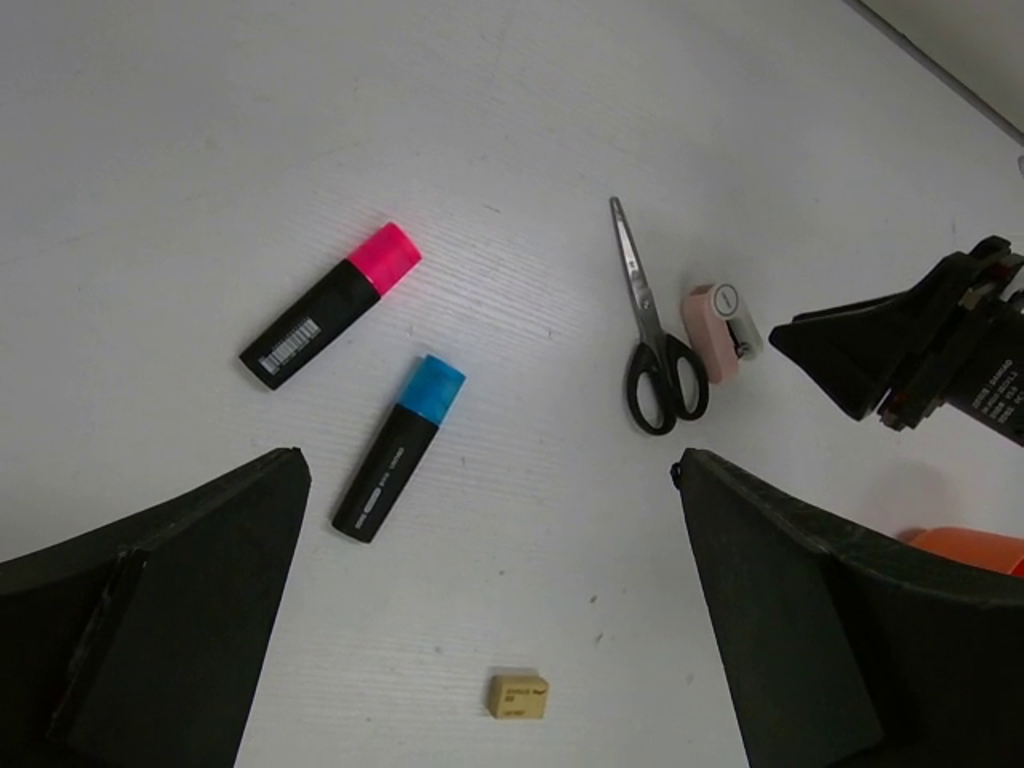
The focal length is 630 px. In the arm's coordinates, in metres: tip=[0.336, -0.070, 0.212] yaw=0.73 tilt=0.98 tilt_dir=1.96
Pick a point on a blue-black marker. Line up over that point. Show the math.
Blue-black marker: pixel (418, 415)
Where the gripper would land: (338, 427)
Error right in the picture ≈ 0.039 m
Error up in the picture ≈ 0.007 m
Picture right, in the arm's axes = (cos(yaw), sin(yaw)) = (cos(0.73), sin(0.73)) = (0.745, 0.667)
Picture up, in the arm's axes = (-sin(yaw), cos(yaw)) = (-0.667, 0.745)
Move = error right × picture right + error up × picture up = 0.039 × (0.745, 0.667) + 0.007 × (-0.667, 0.745) = (0.024, 0.031) m
Goal = tip + move = (0.336, -0.070) + (0.024, 0.031) = (0.360, -0.039) m
Distance to move = √(0.024² + 0.031²) = 0.039 m
Lined up already (within 0.02 m)? 0.039 ≥ 0.02, so no
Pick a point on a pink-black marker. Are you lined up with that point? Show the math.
Pink-black marker: pixel (354, 287)
Where the gripper would land: (338, 427)
Error right in the picture ≈ 0.004 m
Error up in the picture ≈ 0.072 m
Picture right, in the arm's axes = (cos(yaw), sin(yaw)) = (cos(0.73), sin(0.73)) = (0.745, 0.667)
Picture up, in the arm's axes = (-sin(yaw), cos(yaw)) = (-0.667, 0.745)
Move = error right × picture right + error up × picture up = 0.004 × (0.745, 0.667) + 0.072 × (-0.667, 0.745) = (-0.045, 0.056) m
Goal = tip + move = (0.336, -0.070) + (-0.045, 0.056) = (0.291, -0.014) m
Distance to move = √((-0.045)² + 0.056²) = 0.072 m
Lined up (within 0.02 m)? 0.072 ≥ 0.02, so no
